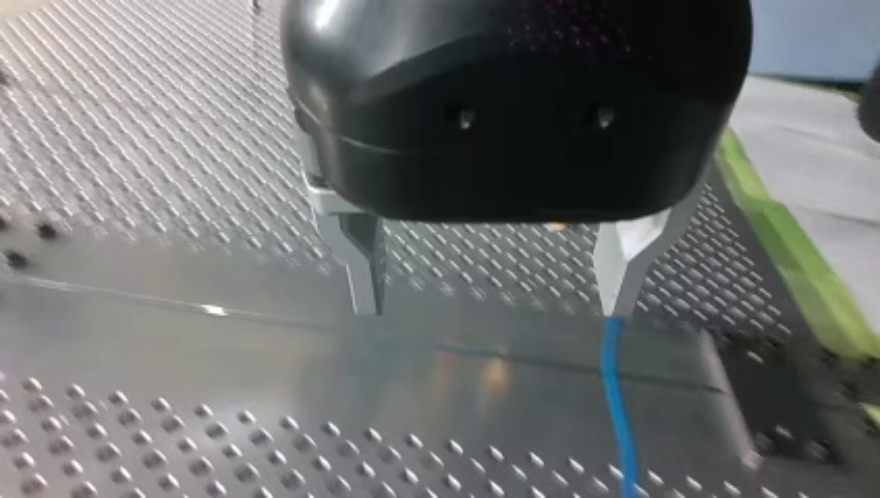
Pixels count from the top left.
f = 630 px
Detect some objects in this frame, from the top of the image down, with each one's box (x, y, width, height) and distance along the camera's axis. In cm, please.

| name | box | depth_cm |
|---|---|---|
| green tape strip | [720, 131, 160, 226] | 46.1 |
| blue cable | [600, 315, 39, 183] | 40.1 |
| black metal plate | [716, 332, 125, 133] | 35.3 |

